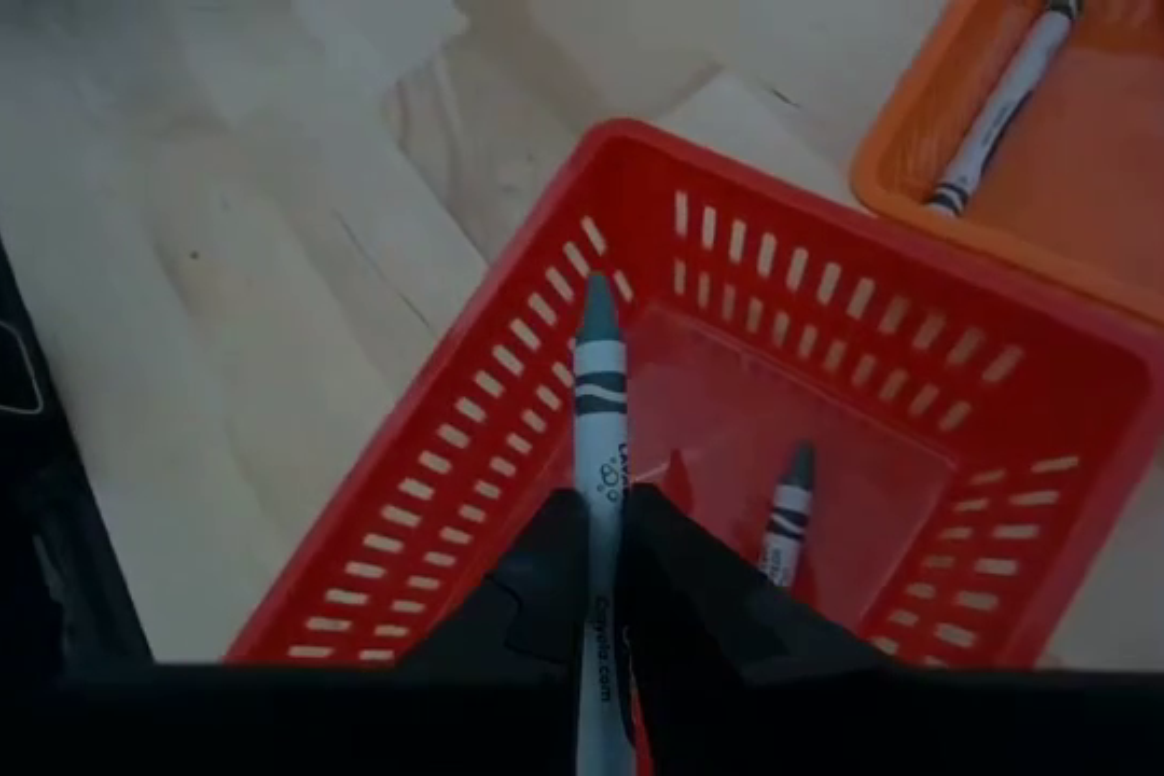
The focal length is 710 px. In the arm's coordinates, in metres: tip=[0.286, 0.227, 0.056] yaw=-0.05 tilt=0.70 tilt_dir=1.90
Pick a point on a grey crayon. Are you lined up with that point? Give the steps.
Grey crayon: pixel (596, 451)
Where the gripper would land if it went straight down: (665, 542)
Offset right in the picture ≈ 0.001 m
Offset up in the picture ≈ 0.007 m
Picture right, in the arm's axes = (cos(yaw), sin(yaw)) = (cos(-0.05), sin(-0.05)) = (0.999, -0.050)
Picture up, in the arm's axes = (-sin(yaw), cos(yaw)) = (0.050, 0.999)
Move = offset right × picture right + offset up × picture up = 0.001 × (0.999, -0.050) + 0.007 × (0.050, 0.999) = (0.001, 0.007) m
New position = tip + move = (0.286, 0.227) + (0.001, 0.007) = (0.287, 0.234) m
Distance to move = √(0.001² + 0.007²) = 0.007 m
Lined up (within 0.02 m)? 0.007 < 0.02, so yes
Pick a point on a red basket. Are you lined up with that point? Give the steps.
Red basket: pixel (488, 451)
Where the gripper would land if it went straight down: (665, 542)
Offset right in the picture ≈ -0.038 m
Offset up in the picture ≈ 0.020 m
Picture right, in the arm's axes = (cos(yaw), sin(yaw)) = (cos(-0.05), sin(-0.05)) = (0.999, -0.050)
Picture up, in the arm's axes = (-sin(yaw), cos(yaw)) = (0.050, 0.999)
Move = offset right × picture right + offset up × picture up = -0.038 × (0.999, -0.050) + 0.020 × (0.050, 0.999) = (-0.037, 0.022) m
New position = tip + move = (0.286, 0.227) + (-0.037, 0.022) = (0.249, 0.249) m
Distance to move = √((-0.037)² + 0.022²) = 0.043 m
Lined up (within 0.02 m)? 0.043 ≥ 0.02, so no
